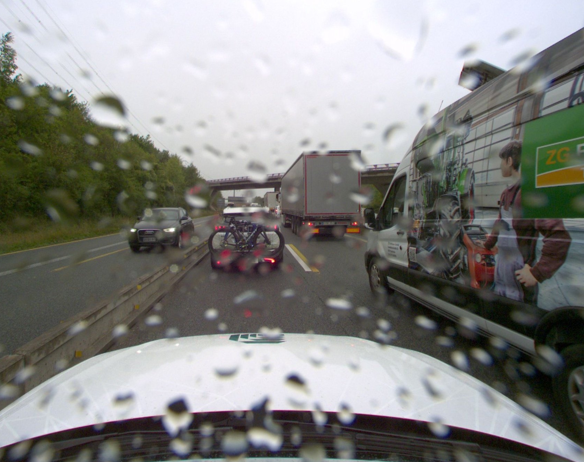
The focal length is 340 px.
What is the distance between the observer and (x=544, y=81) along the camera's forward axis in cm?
256

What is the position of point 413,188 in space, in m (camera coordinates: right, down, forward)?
(1.52, -0.55, 4.51)

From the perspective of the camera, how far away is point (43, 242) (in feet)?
46.0

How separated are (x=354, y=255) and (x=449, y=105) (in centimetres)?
746

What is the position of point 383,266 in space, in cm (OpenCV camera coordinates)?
(141, 54, 565)

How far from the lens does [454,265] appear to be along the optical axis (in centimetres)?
366

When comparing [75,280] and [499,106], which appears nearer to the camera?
[499,106]

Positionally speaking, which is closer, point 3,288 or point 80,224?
point 3,288

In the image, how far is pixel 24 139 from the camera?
20562 mm

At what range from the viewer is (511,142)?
9.39ft

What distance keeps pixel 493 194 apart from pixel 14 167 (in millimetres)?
22316

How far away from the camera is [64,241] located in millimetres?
15358

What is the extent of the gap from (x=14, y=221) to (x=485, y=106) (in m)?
21.5

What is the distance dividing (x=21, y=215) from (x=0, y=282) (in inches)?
569

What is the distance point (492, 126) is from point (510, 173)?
50 centimetres

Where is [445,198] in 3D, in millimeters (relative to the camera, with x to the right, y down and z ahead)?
(1611, -356, 3830)

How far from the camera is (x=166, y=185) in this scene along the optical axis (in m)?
44.7

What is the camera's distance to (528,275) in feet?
8.94

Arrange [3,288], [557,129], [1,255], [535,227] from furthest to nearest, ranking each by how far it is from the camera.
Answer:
[1,255] → [3,288] → [535,227] → [557,129]

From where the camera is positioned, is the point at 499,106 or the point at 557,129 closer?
the point at 557,129

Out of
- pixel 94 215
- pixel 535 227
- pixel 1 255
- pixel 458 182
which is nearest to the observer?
pixel 535 227

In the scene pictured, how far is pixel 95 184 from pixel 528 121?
2986 centimetres

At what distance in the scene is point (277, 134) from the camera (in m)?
14.3
